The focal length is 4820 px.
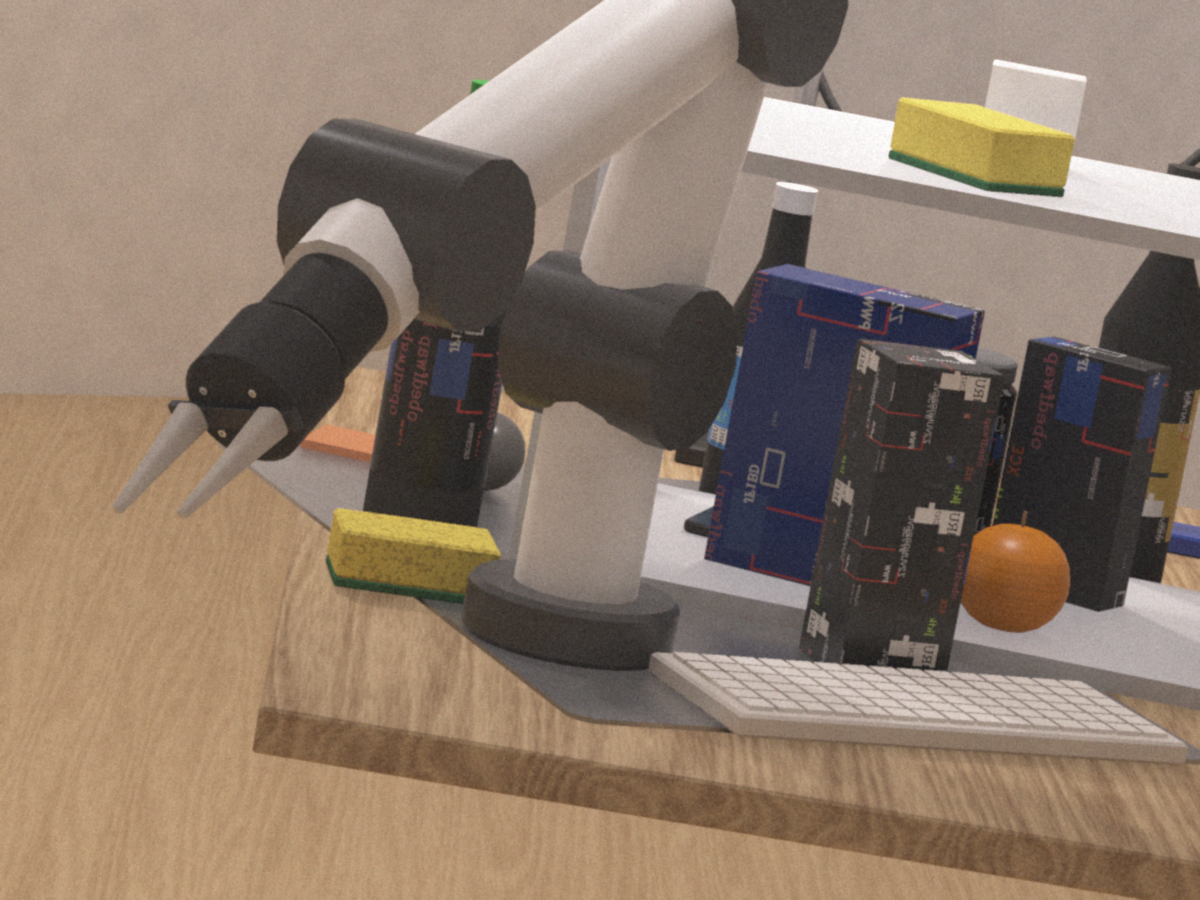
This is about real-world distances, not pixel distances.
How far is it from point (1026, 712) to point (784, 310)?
0.373 metres

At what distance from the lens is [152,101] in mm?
6650

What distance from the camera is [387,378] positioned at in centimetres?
312.6

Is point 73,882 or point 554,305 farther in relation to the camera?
point 73,882

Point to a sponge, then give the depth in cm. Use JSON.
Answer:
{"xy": [981, 147], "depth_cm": 304.8}

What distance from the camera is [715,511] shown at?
316.7 cm

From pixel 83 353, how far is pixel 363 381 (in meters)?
3.055

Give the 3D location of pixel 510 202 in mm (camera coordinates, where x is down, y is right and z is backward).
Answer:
(-138, -50, -2684)

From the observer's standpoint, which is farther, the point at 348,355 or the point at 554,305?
the point at 554,305

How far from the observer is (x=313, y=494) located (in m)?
3.226

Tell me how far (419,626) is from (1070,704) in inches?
15.69

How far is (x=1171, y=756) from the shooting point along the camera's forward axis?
2.895 m

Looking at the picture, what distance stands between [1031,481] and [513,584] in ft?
1.612

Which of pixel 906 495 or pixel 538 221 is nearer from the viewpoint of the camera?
pixel 906 495

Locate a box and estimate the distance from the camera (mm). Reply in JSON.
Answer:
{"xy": [1084, 459], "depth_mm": 3228}

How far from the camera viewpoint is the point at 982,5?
6.778 m

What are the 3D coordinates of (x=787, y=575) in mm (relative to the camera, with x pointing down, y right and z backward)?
(82, 123, -3154)

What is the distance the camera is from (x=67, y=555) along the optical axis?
573.5 centimetres

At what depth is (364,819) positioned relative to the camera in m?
4.835
